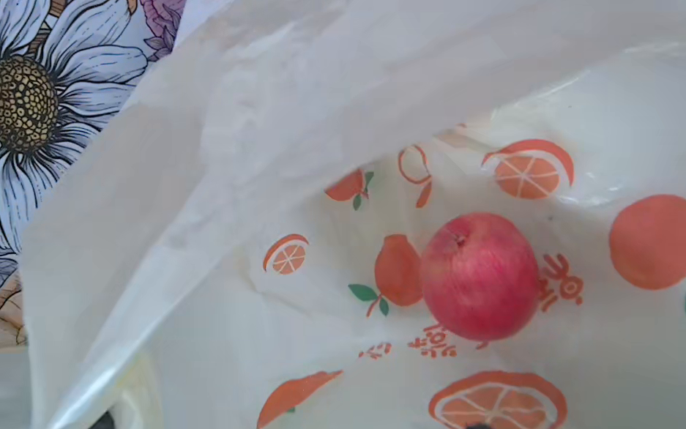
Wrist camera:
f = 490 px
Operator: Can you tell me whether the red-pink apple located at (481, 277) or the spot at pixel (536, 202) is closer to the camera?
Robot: The red-pink apple located at (481, 277)
